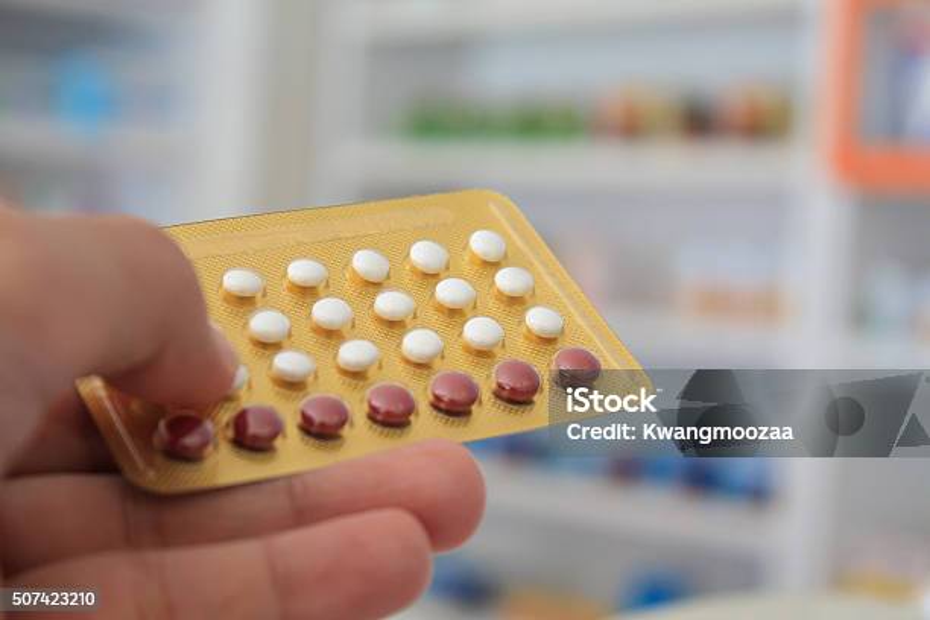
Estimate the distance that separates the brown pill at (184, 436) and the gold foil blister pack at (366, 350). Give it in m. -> Around 0.036 m.
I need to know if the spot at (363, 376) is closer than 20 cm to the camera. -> no
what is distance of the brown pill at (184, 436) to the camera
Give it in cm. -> Its depth is about 29.1 cm.
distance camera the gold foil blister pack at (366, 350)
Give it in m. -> It's about 0.311 m away.
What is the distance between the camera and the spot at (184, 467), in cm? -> The spot at (184, 467) sits about 29.3 cm away.
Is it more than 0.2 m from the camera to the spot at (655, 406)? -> yes
